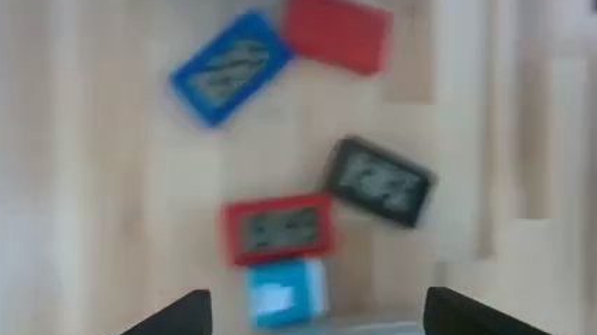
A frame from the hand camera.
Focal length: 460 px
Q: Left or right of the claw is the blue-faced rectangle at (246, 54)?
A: left
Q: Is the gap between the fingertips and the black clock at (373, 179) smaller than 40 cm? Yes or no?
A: yes
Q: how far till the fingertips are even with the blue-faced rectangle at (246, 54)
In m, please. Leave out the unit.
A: 0.176
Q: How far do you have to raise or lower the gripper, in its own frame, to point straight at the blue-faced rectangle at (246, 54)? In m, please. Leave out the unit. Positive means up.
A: 0.059
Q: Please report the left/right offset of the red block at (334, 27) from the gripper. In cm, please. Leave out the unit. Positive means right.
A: 1.9
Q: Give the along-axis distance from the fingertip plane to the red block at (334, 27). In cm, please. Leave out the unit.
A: 19.0
